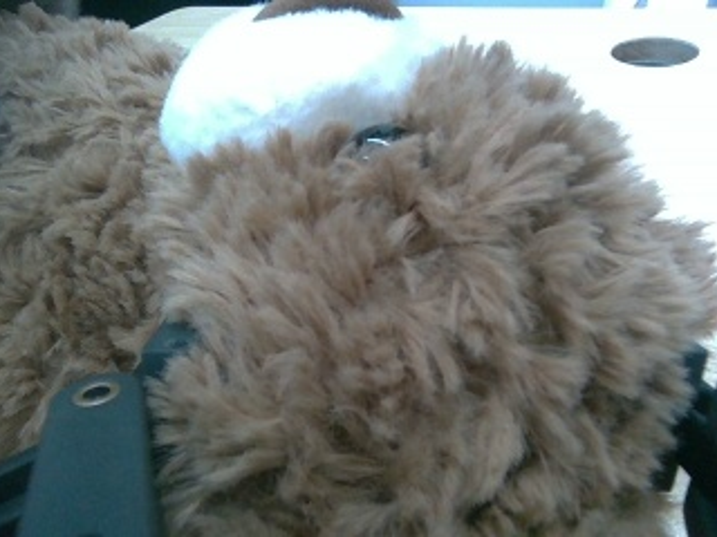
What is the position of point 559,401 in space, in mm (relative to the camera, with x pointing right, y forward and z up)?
(27, 66, -18)

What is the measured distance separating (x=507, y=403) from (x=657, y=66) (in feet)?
1.058

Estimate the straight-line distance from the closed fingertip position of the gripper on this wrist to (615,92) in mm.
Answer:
249

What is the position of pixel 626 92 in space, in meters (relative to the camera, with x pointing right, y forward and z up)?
(0.156, 0.283, 0.103)

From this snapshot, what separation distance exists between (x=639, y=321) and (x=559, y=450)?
0.86 inches

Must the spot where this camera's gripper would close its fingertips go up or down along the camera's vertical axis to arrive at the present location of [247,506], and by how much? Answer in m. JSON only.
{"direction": "down", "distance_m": 0.026}

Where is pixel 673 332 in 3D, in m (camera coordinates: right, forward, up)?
(0.046, 0.070, -0.009)

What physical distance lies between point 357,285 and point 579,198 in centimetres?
3.8

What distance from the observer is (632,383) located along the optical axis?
6.8 centimetres

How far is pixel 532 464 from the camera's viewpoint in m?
0.067

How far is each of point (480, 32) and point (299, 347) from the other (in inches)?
15.46

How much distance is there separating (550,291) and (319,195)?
3.8 cm

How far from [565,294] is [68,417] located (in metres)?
0.069

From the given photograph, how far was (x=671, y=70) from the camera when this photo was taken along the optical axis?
29.4 cm

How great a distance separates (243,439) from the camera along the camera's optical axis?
0.065 meters

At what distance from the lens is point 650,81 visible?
0.948ft

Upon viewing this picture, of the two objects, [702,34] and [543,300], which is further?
[702,34]

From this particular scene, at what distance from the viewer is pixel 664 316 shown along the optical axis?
71 mm

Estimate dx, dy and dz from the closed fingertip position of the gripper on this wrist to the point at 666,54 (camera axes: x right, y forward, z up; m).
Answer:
(0.190, 0.199, 0.144)

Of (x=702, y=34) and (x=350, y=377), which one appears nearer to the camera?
(x=350, y=377)

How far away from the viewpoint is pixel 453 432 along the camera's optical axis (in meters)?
0.066

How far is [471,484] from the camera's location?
65mm

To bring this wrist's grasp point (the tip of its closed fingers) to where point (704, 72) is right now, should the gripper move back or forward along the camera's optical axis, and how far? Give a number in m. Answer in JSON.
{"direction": "forward", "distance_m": 0.174}

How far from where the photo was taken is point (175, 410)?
67mm

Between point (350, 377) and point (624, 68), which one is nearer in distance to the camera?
point (350, 377)
